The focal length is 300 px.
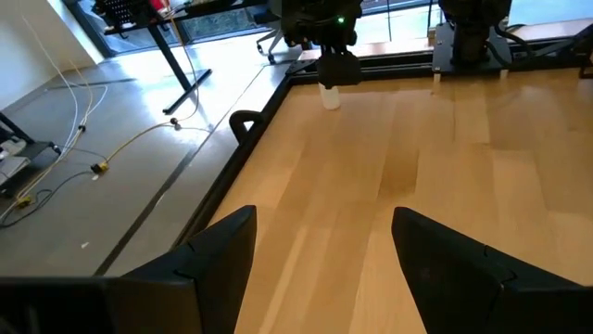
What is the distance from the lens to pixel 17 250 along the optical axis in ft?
6.42

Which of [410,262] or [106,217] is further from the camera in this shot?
[106,217]

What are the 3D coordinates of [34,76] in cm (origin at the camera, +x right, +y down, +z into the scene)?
(-359.7, -126.8, 403.9)

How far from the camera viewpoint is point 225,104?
2.65m

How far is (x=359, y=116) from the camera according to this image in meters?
0.56

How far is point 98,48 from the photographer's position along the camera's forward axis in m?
4.36

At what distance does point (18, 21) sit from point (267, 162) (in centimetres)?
523.2

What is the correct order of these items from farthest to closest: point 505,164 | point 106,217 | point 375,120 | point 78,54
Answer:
point 78,54
point 106,217
point 375,120
point 505,164

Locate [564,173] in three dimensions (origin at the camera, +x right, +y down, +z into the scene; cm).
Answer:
(32.6, 0.5, 36.4)

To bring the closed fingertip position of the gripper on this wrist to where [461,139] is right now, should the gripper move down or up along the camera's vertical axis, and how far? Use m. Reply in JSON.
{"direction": "up", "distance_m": 0.065}

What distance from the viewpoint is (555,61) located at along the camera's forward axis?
0.50m

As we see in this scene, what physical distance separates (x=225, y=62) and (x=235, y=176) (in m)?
3.15

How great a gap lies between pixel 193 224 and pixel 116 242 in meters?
1.64

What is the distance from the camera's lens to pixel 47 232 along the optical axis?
2.01 metres

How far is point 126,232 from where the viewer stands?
178.9 centimetres

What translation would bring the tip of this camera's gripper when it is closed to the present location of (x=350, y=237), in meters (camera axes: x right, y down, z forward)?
(0.055, 0.067, 0.271)

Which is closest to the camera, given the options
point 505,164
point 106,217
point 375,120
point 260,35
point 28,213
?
point 505,164

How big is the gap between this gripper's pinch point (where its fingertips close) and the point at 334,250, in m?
0.28

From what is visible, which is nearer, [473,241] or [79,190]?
[473,241]

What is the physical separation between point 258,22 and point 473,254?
10.569ft

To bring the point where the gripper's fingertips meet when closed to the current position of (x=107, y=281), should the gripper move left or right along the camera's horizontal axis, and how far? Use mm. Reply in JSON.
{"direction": "left", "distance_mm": 34}

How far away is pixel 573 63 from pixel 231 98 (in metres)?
2.49

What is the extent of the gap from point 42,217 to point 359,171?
260.6 cm

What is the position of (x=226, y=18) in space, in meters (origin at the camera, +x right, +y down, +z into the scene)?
(-0.851, -1.777, 3.497)

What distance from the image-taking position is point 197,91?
3.00 m

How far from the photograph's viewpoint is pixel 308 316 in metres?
0.33
